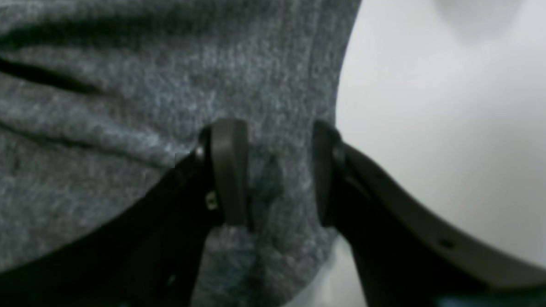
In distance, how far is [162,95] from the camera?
10.8 centimetres

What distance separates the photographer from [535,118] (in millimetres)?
159

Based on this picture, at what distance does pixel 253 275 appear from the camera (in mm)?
117

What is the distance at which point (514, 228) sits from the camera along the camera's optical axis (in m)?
0.160

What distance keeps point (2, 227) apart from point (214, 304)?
0.096m

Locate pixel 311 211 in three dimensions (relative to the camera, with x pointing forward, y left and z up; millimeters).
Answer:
(118, -18, -28)

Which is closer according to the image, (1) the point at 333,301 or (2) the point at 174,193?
(2) the point at 174,193

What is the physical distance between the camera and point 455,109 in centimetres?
14.6

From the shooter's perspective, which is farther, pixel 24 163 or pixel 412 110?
pixel 412 110

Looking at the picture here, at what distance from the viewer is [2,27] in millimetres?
98

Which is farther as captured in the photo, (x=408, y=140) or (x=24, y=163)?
(x=408, y=140)

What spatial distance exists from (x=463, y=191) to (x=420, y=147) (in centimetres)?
4.2

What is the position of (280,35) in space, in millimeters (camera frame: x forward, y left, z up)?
(114, -3, 53)

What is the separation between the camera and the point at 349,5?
12.8 centimetres

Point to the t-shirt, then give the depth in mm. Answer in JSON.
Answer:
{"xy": [121, 83], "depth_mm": 105}

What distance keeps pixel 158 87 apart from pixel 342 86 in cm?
8.8

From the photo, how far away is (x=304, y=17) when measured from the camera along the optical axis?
115 millimetres

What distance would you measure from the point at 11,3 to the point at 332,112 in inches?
5.45
